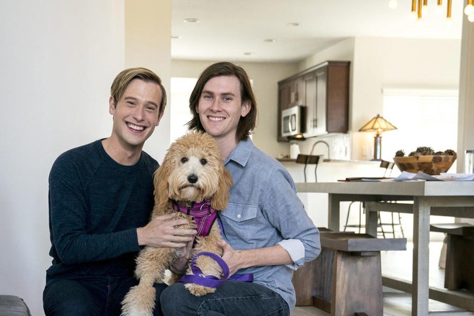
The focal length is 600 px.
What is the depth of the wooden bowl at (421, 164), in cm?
358.0
